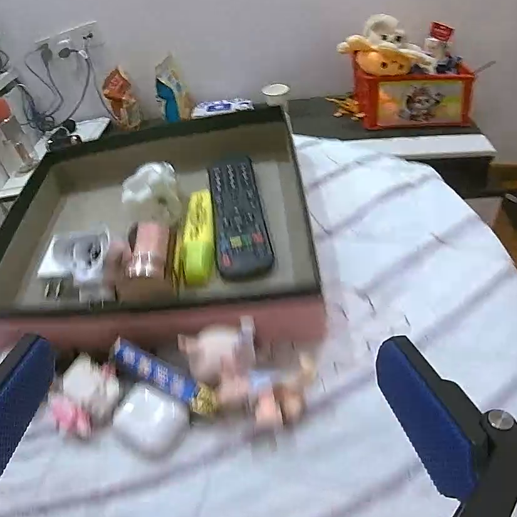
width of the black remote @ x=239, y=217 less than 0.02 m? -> nope
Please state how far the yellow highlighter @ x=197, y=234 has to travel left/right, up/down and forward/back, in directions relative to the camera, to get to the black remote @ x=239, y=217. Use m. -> 0.04 m to the right, 0.01 m up, 0.00 m forward
